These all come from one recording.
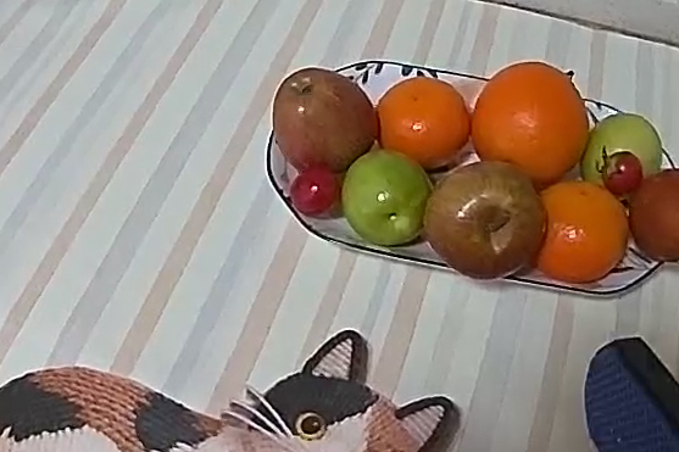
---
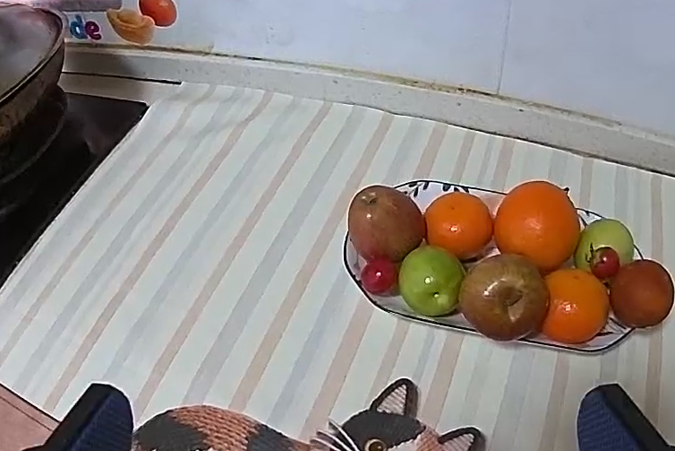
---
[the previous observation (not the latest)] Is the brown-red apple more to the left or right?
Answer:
Right.
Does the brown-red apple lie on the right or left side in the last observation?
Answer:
Right.
